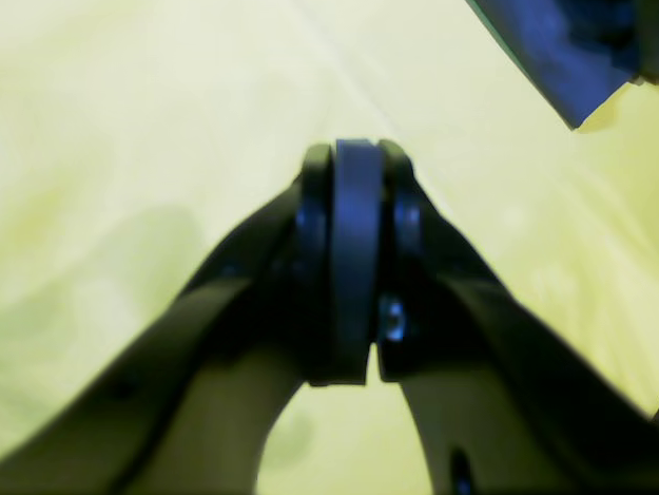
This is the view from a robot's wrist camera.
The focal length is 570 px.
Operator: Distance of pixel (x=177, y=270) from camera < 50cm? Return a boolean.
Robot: True
